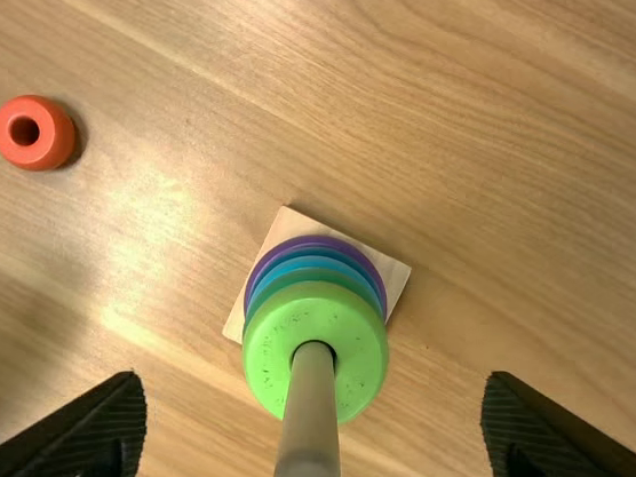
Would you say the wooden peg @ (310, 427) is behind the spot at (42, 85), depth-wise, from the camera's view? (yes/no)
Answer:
No
